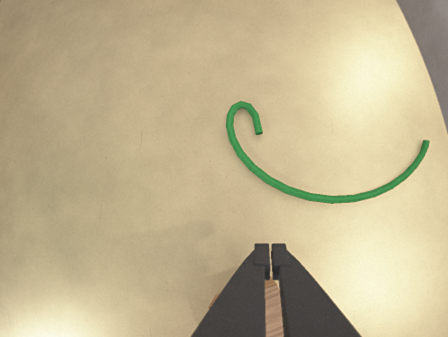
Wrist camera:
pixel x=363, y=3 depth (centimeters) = 25
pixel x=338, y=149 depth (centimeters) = 21
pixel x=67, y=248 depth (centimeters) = 21
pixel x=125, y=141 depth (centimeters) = 23
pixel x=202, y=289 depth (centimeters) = 19
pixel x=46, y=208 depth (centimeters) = 22
